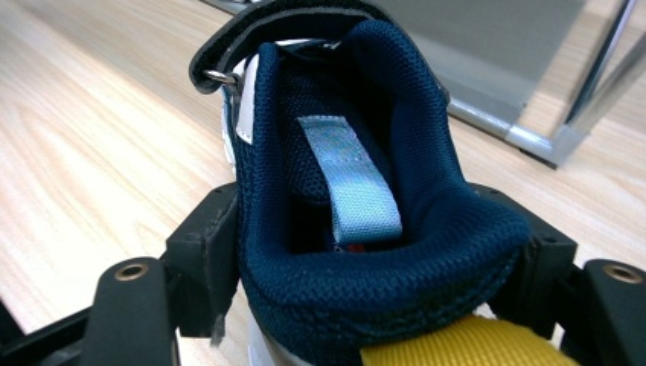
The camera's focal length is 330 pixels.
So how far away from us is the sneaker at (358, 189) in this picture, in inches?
3.4in
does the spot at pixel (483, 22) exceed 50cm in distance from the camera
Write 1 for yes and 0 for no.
0
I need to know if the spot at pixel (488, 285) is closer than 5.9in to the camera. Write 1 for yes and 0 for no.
1
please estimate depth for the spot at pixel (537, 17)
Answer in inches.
11.0in
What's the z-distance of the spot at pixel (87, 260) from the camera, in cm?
17.5cm
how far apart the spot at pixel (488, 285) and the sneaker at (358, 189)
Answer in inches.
1.5in
